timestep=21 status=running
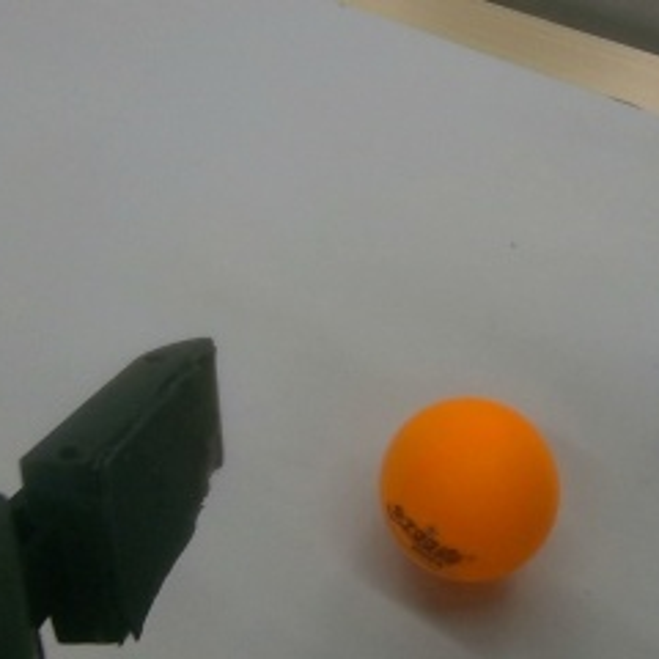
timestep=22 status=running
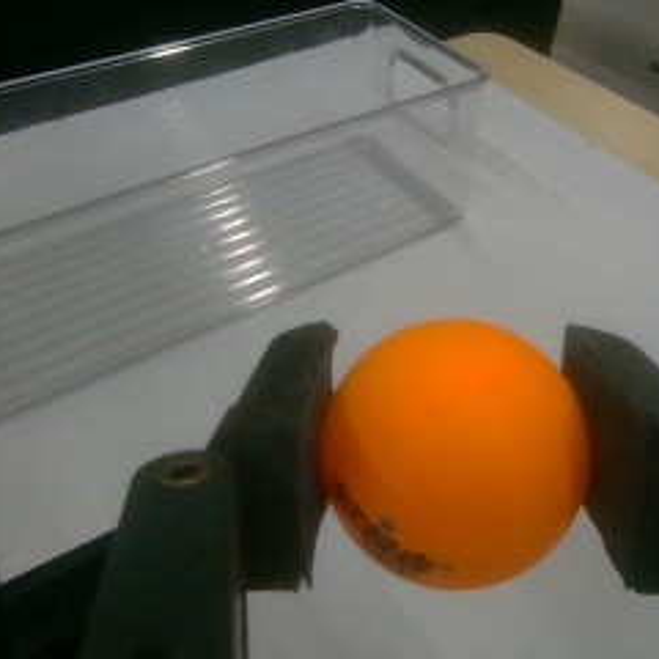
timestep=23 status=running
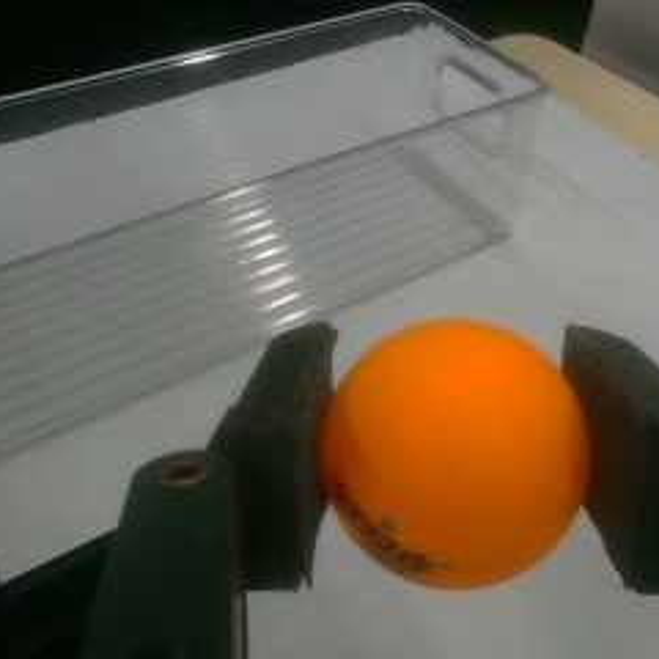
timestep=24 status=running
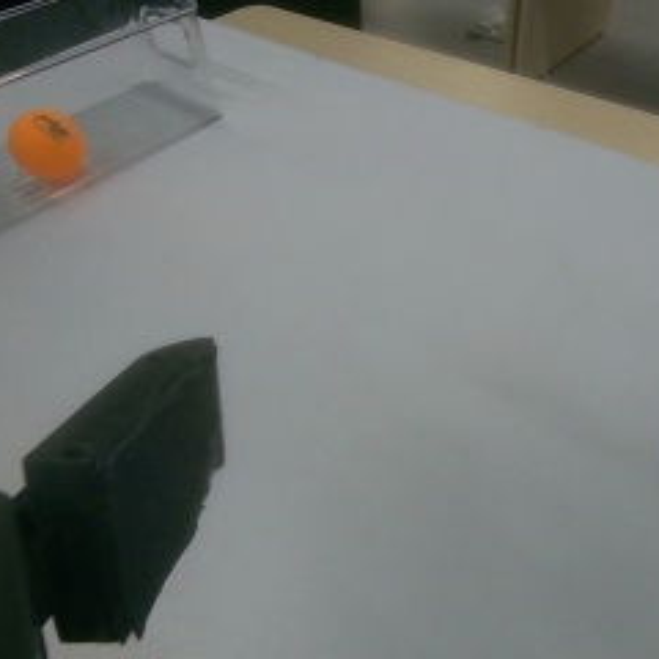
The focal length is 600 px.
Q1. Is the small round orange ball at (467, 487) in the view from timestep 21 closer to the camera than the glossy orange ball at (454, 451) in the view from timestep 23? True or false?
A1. False

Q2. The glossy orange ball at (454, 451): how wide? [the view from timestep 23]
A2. About 0.037 m

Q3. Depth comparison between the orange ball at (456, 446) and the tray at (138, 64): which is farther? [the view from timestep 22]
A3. The tray

